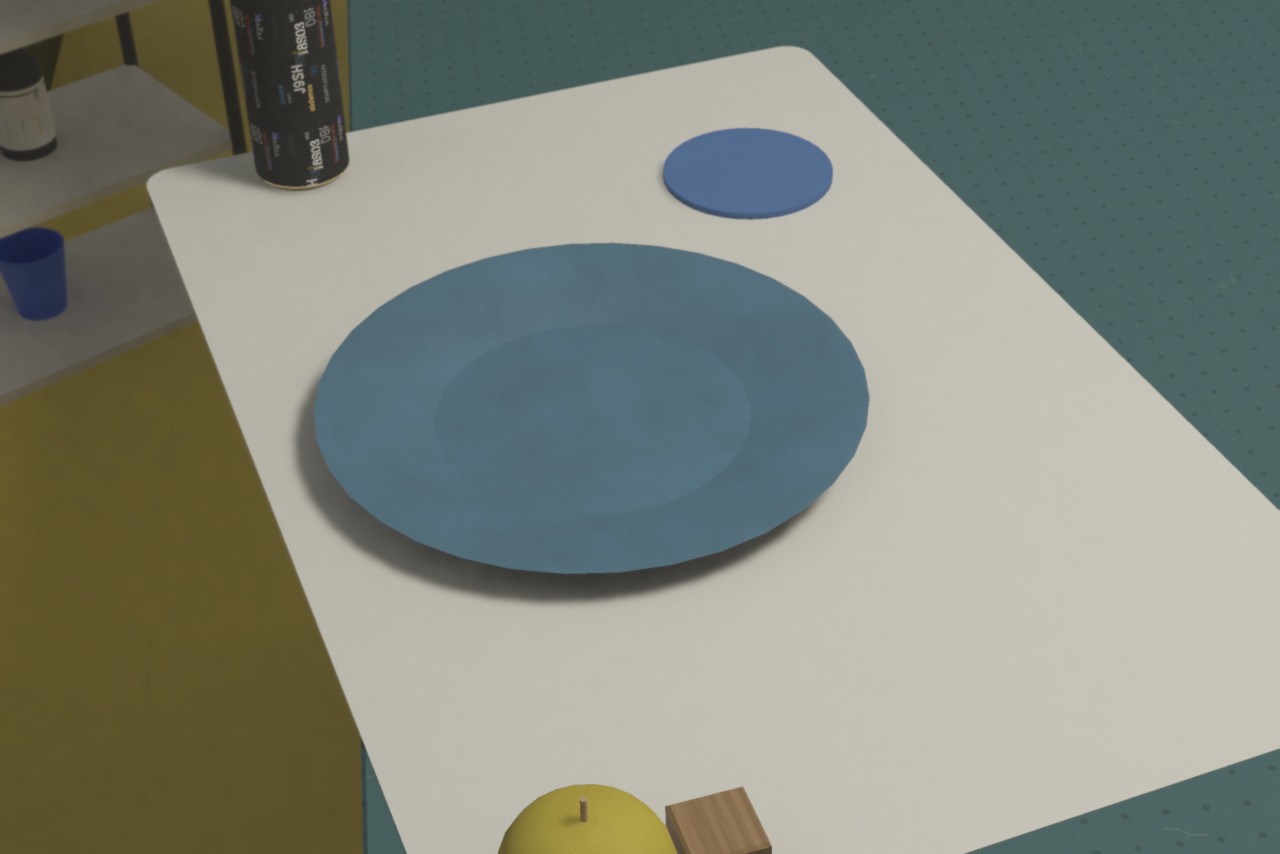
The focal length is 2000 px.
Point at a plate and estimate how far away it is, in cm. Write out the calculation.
Position in the image: (591, 408)
Endpoints: (314, 415), (868, 400)
Size in pixels = sqrt((868 - 314)^2 + (415 - 400)^2) = 554 px
True size ≈ 25.6 cm
Depth = focal length * true size / size in pixels = 2000 * 25.6 / 554 = 92.4 cm
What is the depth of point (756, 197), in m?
1.10
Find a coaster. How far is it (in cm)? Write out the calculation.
Position in the image: (748, 173)
Endpoints: (663, 174), (832, 174)
Size in pixels = 832 - 663 = 169 px
True size ≈ 9.4 cm
Depth = focal length * true size / size in pixels = 2000 * 9.4 / 169 = 111.2 cm
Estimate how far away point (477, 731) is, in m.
0.79
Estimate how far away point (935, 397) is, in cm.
95.8
